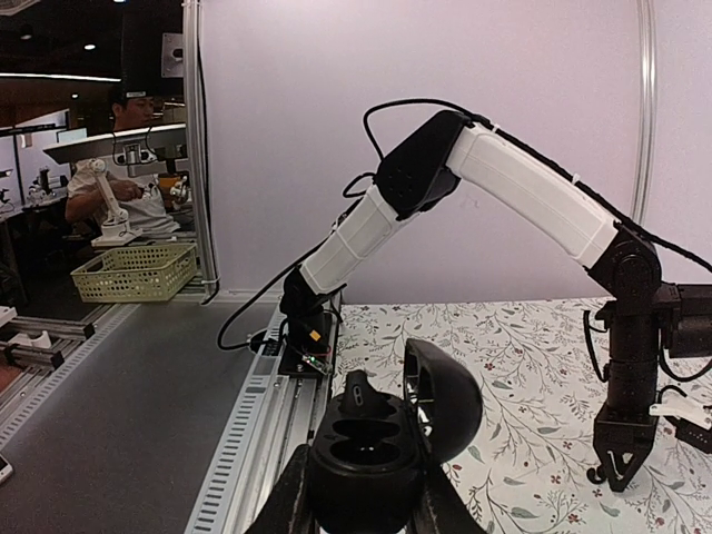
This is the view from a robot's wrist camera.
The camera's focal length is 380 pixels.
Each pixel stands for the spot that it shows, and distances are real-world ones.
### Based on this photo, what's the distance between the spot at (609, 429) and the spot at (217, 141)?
Straight line: 81.1 cm.

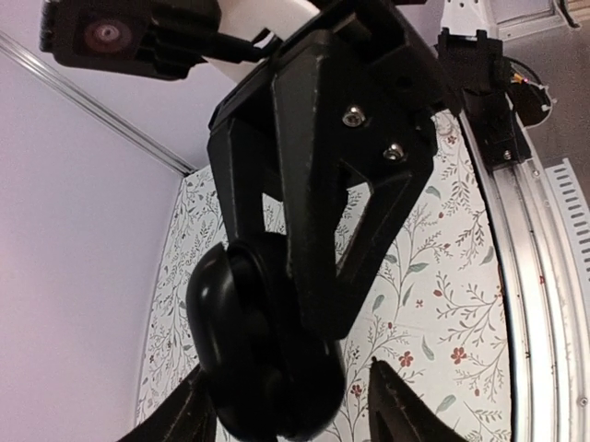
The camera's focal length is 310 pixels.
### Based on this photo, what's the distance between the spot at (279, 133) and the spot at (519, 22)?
Straight line: 63.4 cm.

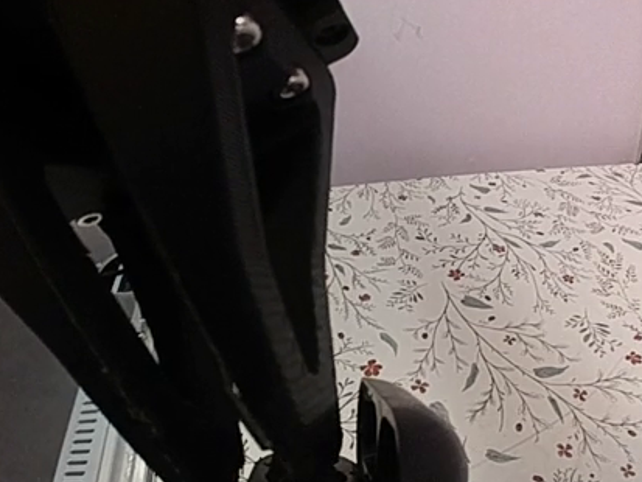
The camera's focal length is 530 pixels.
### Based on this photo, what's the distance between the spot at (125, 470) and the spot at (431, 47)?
Straight line: 64.7 cm.

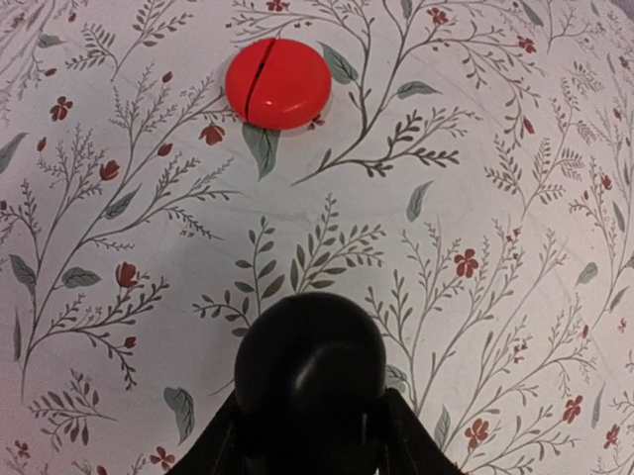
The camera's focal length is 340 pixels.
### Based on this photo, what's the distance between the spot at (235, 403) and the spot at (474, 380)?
Straight line: 11.9 cm.

